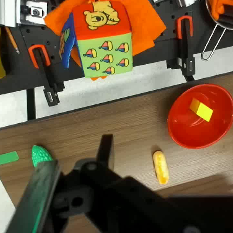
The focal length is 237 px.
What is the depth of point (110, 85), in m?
1.263
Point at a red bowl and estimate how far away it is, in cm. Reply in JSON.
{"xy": [199, 134], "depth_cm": 60.6}
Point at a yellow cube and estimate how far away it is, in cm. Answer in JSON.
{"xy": [201, 110], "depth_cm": 55.8}
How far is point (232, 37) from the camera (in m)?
0.500
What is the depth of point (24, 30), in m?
0.417
